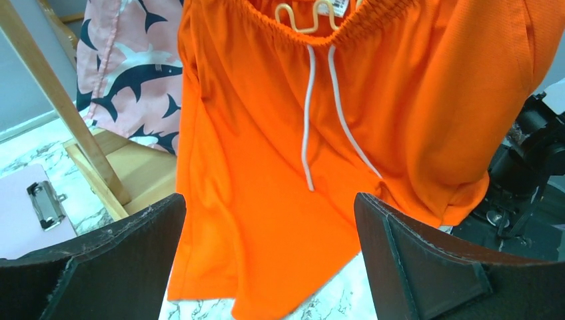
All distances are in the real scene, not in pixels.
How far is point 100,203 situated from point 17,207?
0.386ft

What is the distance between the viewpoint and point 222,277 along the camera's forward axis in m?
0.35

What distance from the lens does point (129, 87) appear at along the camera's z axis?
491 mm

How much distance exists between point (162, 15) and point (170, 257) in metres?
0.47

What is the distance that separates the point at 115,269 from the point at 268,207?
1.060ft

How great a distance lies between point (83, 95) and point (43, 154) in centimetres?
13.9

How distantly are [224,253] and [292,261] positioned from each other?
87mm

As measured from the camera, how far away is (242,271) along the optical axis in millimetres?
348

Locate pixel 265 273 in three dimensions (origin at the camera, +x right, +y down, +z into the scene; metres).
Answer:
(-0.025, 0.136, 0.357)

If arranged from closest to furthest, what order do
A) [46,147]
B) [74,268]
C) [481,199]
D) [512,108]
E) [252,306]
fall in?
[74,268] → [512,108] → [252,306] → [481,199] → [46,147]

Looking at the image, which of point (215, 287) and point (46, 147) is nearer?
point (215, 287)

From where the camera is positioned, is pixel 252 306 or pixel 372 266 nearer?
pixel 372 266

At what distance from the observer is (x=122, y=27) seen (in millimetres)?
449

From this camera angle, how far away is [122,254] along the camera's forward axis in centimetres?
8.9

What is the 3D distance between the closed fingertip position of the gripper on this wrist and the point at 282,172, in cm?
27.7

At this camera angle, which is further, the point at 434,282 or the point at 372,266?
the point at 372,266

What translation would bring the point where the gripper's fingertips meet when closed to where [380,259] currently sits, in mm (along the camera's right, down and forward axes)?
(44, 19, -37)

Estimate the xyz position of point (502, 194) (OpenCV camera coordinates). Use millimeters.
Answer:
(339, 48, 446)

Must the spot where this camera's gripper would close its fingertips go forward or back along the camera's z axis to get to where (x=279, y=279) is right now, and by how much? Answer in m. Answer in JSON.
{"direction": "forward", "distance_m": 0.206}

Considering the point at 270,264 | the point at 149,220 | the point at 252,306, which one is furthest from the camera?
the point at 270,264

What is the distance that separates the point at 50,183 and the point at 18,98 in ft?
0.76

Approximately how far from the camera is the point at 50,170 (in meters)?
0.48

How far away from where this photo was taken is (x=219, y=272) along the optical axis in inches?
14.02

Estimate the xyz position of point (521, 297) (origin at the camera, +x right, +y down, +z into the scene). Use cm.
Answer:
(4.2, 2.4, 5.1)

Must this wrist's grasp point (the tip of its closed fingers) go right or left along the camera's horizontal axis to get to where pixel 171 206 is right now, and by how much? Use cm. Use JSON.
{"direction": "left", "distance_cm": 4.4}

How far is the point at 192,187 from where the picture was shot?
0.40 meters

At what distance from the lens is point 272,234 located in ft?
1.27
